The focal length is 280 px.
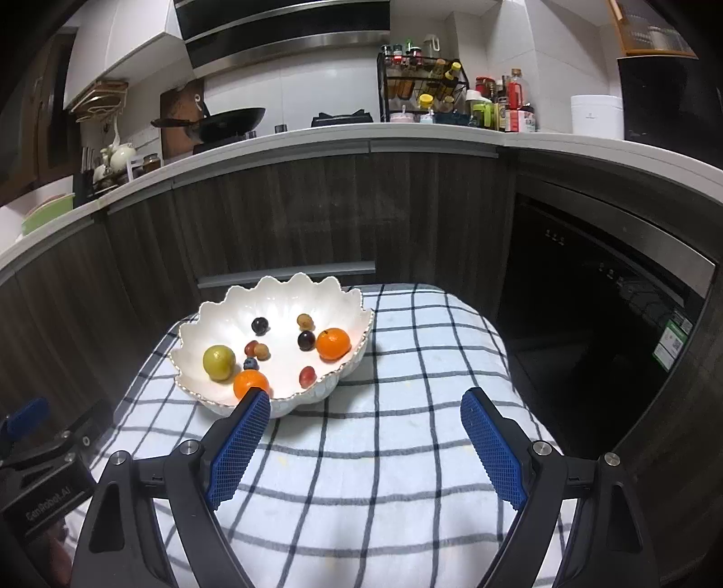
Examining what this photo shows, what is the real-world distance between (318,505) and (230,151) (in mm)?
761

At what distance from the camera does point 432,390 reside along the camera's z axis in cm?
32.3

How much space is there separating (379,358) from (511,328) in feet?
1.905

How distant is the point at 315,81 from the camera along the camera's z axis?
891 mm

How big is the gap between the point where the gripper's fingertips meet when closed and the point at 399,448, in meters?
0.170

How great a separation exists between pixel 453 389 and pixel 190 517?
0.317m

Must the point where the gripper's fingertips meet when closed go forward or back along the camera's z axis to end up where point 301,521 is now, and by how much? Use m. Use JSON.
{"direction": "forward", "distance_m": 0.066}

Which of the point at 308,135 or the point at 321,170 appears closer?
the point at 308,135

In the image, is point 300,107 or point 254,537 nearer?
point 254,537

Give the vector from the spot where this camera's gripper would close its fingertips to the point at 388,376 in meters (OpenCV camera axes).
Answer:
(0.028, 0.045, 0.224)

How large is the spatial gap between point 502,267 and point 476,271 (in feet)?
0.286

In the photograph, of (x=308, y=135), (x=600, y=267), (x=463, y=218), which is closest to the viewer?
(x=600, y=267)

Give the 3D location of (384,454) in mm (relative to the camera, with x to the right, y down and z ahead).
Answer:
(19, 143, 257)

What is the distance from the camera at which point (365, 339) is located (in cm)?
30.8

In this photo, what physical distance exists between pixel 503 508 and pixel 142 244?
1107 millimetres

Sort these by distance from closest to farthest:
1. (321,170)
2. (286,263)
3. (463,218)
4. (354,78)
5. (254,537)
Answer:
(254,537) → (321,170) → (463,218) → (286,263) → (354,78)

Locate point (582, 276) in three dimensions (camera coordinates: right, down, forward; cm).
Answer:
(43.2, -7.3, 42.9)

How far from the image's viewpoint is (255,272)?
2.597ft

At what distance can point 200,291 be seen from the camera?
81.6cm

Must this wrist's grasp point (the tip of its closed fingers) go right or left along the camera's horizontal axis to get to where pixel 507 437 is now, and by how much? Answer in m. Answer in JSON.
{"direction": "right", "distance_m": 0.044}

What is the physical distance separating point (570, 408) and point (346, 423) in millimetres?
540

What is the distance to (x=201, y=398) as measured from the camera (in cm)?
25.5

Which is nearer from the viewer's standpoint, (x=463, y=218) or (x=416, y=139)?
(x=416, y=139)

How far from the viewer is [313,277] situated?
0.802 meters

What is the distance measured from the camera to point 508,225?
703 mm

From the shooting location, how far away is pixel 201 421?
290 millimetres

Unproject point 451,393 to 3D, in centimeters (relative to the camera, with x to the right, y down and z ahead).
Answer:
(10.3, 9.6, 31.3)
